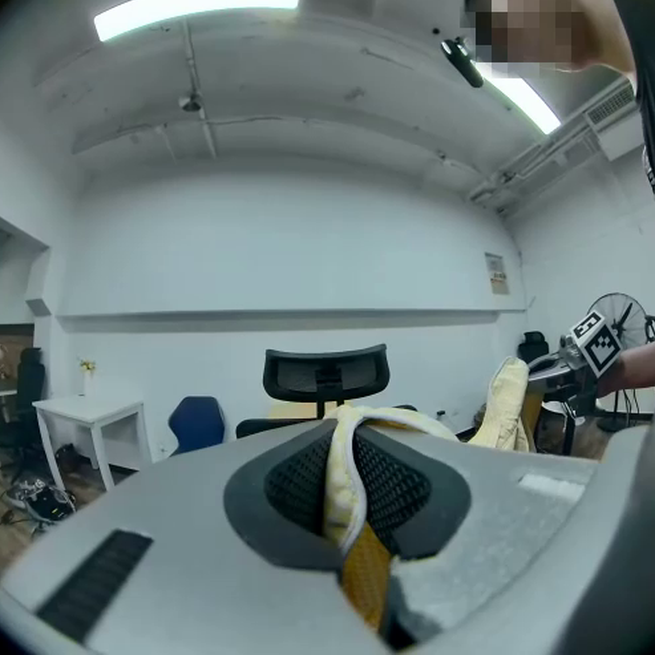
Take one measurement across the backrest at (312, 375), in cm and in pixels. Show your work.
Actual span: about 34.0 cm
Opposite edges: (263, 378), (388, 372)
Span in pixels = sqrt((388 - 263)^2 + (378 - 372)^2) = 125 px
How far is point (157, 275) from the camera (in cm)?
128.5
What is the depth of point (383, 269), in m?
1.777
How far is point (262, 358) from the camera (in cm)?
152.7
